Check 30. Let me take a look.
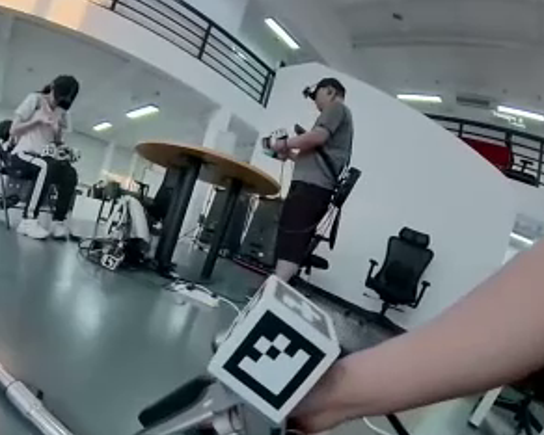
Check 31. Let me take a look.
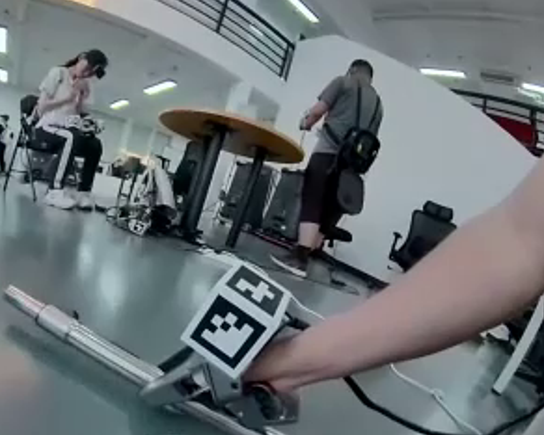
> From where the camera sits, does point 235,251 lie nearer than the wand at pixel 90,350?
No.
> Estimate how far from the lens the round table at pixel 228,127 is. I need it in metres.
1.72
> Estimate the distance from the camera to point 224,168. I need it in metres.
4.97
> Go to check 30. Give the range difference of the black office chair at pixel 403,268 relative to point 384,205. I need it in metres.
-0.57
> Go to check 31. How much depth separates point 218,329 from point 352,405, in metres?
0.30
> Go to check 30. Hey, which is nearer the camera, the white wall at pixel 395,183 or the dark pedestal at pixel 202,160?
dark pedestal
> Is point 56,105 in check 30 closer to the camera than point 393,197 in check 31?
Yes.
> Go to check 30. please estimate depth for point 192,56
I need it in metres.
4.34
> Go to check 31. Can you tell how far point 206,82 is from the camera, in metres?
5.22
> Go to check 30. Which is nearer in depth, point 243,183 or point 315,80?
point 243,183
